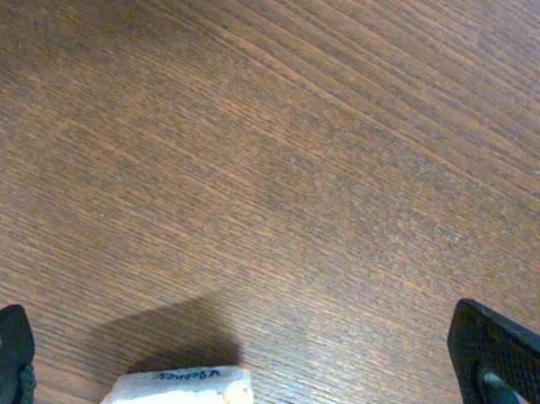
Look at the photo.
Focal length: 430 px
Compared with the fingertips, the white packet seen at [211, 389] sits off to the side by 10 millimetres to the left.
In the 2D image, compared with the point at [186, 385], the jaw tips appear higher.
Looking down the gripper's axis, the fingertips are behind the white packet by 30 millimetres.
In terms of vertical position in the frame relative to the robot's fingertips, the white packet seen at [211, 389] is further down.
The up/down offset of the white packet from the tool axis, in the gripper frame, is 61 millimetres down.
